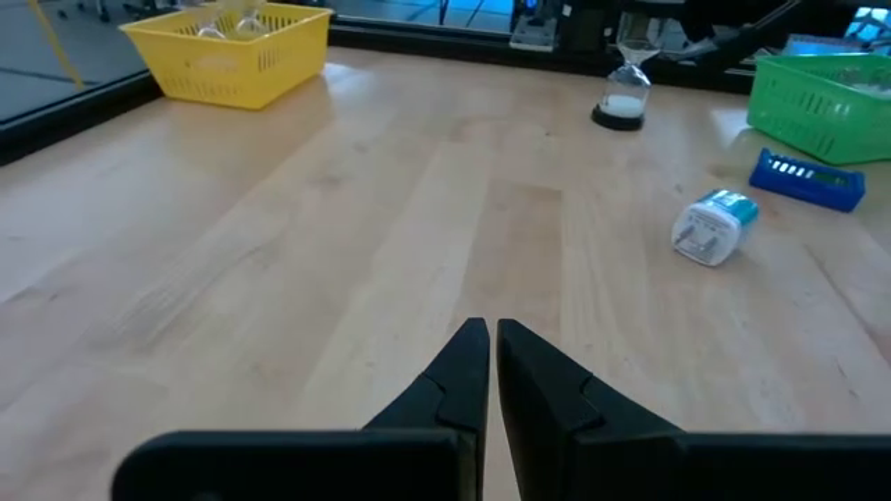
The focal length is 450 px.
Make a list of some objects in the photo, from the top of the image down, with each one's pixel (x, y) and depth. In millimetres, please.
yellow plastic basket: [245, 74]; 351 mm
green plastic basket: [810, 105]; 348 mm
hourglass: [621, 107]; 383 mm
blue plastic holder: [834, 188]; 291 mm

